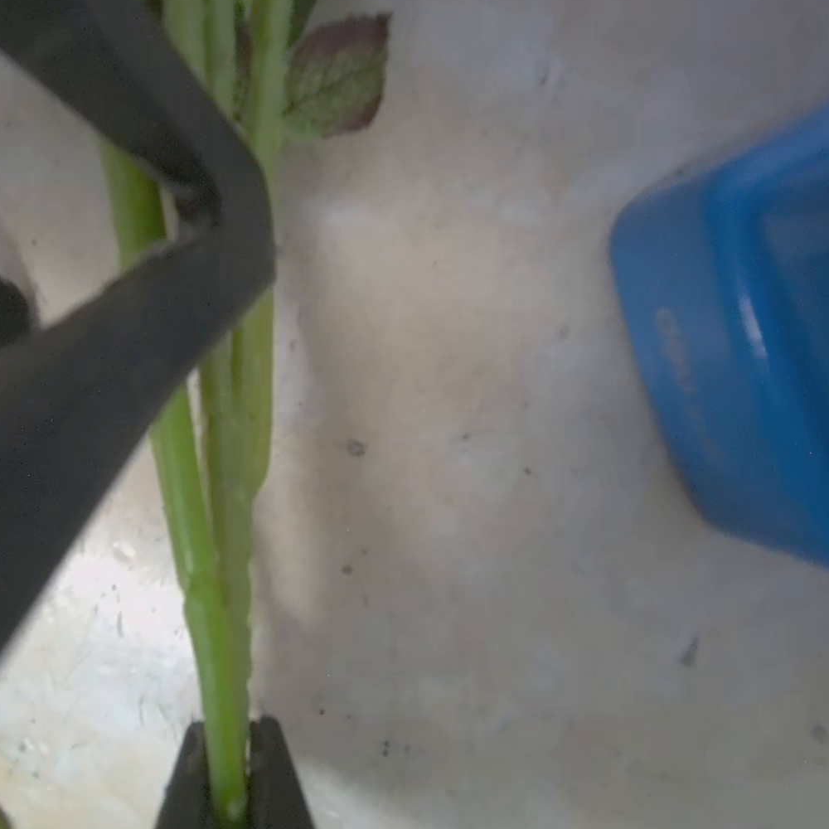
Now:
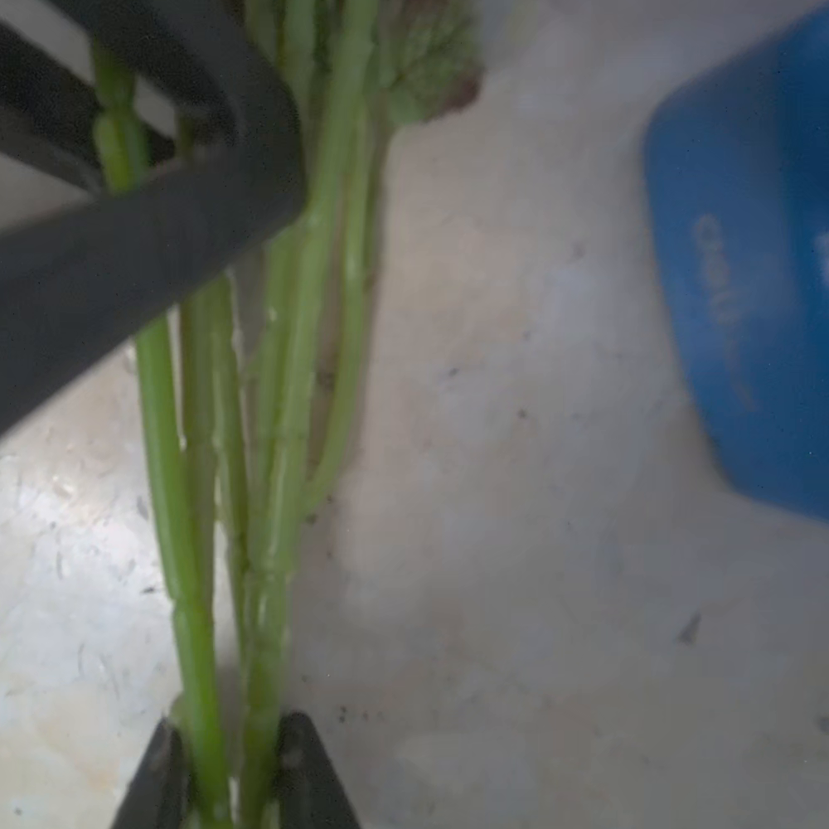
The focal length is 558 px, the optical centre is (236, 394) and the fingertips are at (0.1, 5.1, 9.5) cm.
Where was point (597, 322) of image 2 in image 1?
[584, 390]
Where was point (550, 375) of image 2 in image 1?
[549, 436]
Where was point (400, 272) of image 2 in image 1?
[413, 355]
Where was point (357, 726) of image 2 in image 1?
[400, 758]
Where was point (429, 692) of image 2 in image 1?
[462, 723]
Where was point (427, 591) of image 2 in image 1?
[455, 628]
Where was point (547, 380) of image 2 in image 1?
[546, 441]
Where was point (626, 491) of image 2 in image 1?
[623, 533]
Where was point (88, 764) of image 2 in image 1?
[149, 810]
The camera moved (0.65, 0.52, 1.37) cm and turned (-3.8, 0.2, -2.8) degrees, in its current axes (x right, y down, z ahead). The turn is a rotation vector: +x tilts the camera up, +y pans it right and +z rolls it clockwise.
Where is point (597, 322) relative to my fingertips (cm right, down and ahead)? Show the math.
In image 1: (584, 390)
Lens distortion: small, but non-square pixels can throw off triangulation
Depth by eye ≈ 7.5 cm
Right of the camera = (x − centre x) × depth ÷ focal length = (597 − 236) × 7.5 ÷ 558 = 4.9 cm
Down from the camera = (y − centre y) × depth ÷ focal length = (322 − 394) × 7.5 ÷ 558 = -1.0 cm
Offset = (right, down, depth) − fingertips = (4.9, -1.0, 7.5) − (0.1, 5.1, 9.5) = (4.8, -6.1, -2.0) cm
If I closed now, would that point be between the fingertips? no
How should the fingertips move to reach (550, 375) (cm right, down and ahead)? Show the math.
In image 1: (549, 436)
Lens distortion: small, but non-square pixels can throw off triangulation
Depth by eye ≈ 7.8 cm
Right of the camera = (x − centre x) × depth ÷ focal length = (550 − 236) × 7.8 ÷ 558 = 4.4 cm
Down from the camera = (y − centre y) × depth ÷ focal length = (375 − 394) × 7.8 ÷ 558 = -0.3 cm
Offset = (right, down, depth) − fingertips = (4.4, -0.3, 7.8) − (0.1, 5.1, 9.5) = (4.3, -5.4, -1.7) cm
If I closed now, would that point be between the fingertips? no
